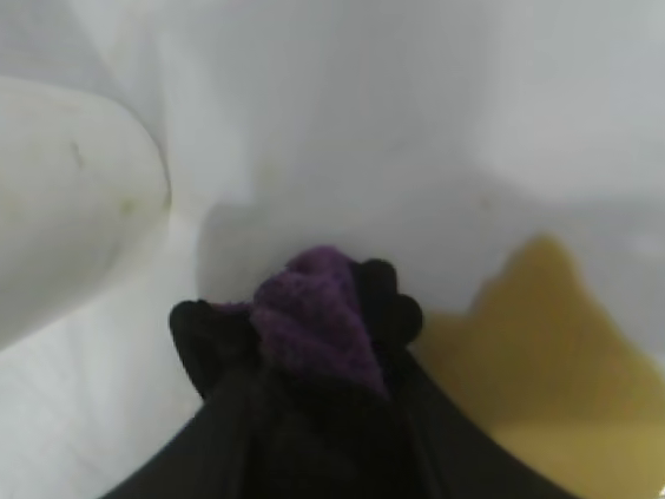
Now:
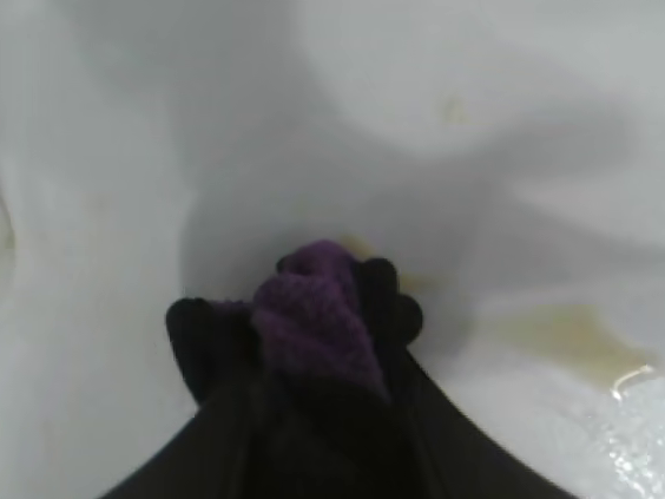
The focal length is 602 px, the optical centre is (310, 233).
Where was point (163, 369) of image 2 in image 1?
hidden
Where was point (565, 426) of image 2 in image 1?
out of view
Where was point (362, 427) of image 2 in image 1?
moved
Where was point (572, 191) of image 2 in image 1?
out of view
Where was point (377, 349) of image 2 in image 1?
on the gripper
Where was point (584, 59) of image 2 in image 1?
out of view
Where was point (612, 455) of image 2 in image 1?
out of view
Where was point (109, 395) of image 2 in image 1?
hidden
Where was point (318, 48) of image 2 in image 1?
out of view
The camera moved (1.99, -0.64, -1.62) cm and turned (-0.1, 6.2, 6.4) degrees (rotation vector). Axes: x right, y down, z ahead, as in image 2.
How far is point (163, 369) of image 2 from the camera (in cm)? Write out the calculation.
Match in image 1: hidden, so can't triangulate
Depth by eye ~ 14.9 cm
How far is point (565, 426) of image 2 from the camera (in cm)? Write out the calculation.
Match in image 1: out of view, so can't triangulate
Depth by eye ~ 12.9 cm
